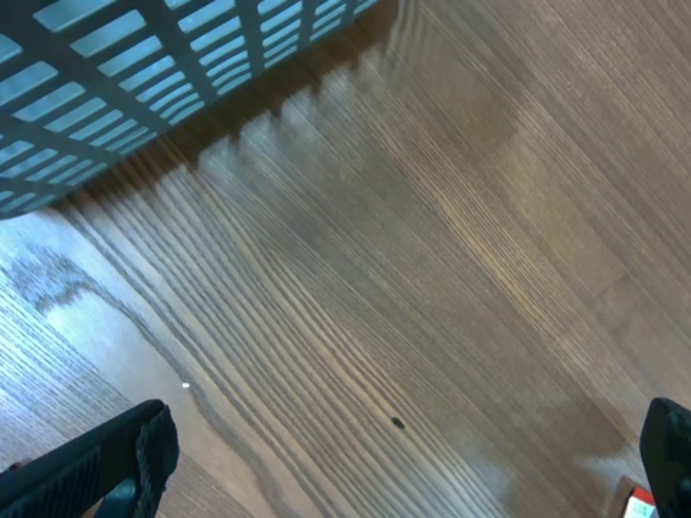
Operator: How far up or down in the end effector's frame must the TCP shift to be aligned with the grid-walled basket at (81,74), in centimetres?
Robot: 5.8 up
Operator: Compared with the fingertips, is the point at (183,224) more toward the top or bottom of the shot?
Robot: top
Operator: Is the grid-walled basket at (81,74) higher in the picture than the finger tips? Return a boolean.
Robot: true
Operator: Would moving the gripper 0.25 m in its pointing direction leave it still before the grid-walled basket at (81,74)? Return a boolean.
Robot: false
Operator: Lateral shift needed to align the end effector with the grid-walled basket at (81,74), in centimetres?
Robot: 12.7 left
